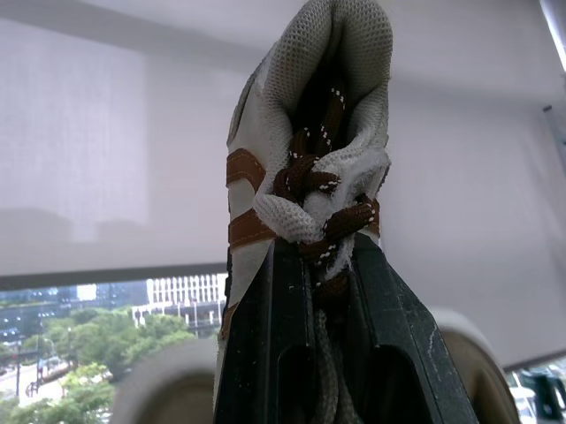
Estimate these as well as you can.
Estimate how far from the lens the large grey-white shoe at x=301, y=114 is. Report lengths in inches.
3.9 inches
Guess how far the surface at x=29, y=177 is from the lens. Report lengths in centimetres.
72.9 centimetres
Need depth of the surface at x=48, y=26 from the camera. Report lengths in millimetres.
809 millimetres
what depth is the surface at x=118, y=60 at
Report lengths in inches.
34.3 inches
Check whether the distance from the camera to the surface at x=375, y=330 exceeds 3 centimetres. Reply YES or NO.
YES
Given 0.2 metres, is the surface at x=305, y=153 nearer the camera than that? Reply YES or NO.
YES
